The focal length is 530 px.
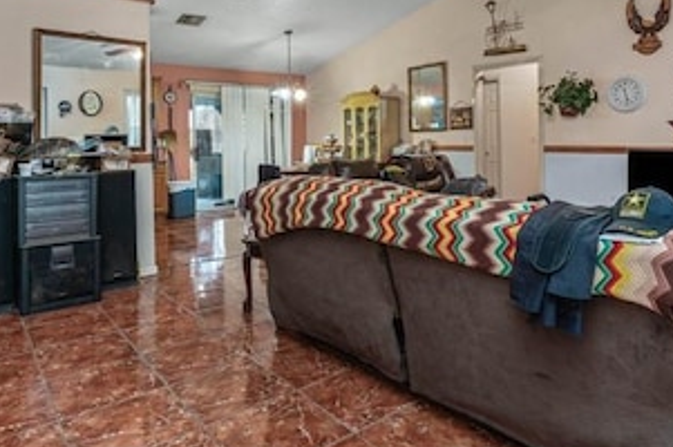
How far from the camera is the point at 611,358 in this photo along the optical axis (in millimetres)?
1625

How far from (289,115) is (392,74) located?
250 centimetres

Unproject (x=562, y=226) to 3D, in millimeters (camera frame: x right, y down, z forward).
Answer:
(692, -1, 1586)

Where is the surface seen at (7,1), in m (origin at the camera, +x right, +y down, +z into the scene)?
(-2.35, -1.64, 3.83)

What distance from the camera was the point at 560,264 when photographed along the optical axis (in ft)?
5.12

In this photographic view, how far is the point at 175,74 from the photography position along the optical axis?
26.3 feet

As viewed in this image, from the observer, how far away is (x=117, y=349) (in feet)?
10.7

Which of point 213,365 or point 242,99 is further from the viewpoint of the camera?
point 242,99

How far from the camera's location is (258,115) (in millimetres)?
9087

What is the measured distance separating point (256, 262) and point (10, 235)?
1.91 m

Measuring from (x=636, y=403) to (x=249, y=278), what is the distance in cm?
252

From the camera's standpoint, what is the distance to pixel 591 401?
173cm

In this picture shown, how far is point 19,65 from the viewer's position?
397 cm

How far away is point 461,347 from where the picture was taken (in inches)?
84.0

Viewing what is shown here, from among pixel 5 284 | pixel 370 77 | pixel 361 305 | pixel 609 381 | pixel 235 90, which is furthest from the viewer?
pixel 235 90

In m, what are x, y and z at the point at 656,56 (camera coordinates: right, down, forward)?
(2.99, -1.56, 4.52)

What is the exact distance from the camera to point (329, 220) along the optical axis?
251 cm

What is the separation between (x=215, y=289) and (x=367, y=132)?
3.75 m

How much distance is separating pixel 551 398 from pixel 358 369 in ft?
3.79

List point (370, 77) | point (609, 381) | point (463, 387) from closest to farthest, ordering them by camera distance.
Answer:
point (609, 381) < point (463, 387) < point (370, 77)

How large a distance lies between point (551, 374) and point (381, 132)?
219 inches

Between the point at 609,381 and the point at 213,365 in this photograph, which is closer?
the point at 609,381

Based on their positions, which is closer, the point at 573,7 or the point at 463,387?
the point at 463,387
